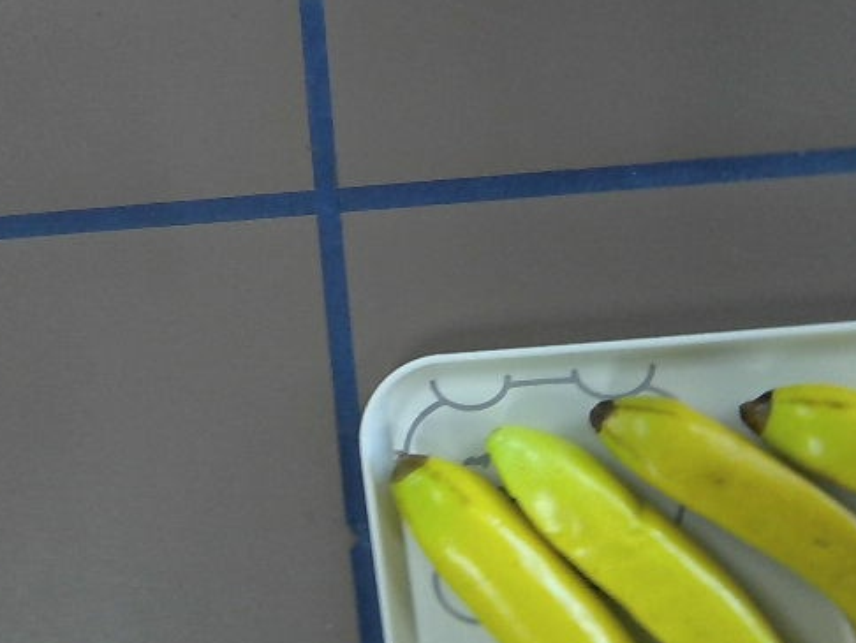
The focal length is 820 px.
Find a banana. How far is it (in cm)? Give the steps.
Pixel: (643, 562)
Opposite edges: (604, 591), (669, 522)
Size in pixels = sqrt((669 - 604)**2 + (591 - 522)**2) = 95 px
True size ~ 3.4 cm
Distance from the camera = focal length * true size / size in pixels = 820 * 3.4 / 95 = 29.3 cm
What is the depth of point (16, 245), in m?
0.35
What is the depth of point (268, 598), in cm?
33.6
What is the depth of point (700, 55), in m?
0.31
